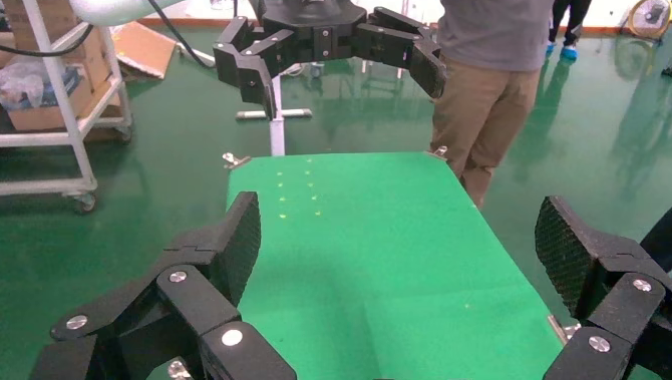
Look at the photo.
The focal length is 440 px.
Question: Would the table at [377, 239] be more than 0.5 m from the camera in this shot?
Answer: Yes.

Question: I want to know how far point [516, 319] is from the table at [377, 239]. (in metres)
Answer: roughly 0.340 m

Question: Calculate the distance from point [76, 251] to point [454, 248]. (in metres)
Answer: Roughly 1.806 m in a straight line.

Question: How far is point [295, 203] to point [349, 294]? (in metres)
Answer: Around 0.344 m, point to point.

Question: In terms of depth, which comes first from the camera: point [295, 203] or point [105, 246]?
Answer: Point [295, 203], it seems.

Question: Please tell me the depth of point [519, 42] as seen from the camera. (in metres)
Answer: Maybe 1.254 m.

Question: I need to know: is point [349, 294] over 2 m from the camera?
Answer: No.

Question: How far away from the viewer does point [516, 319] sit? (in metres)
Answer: About 0.761 m.

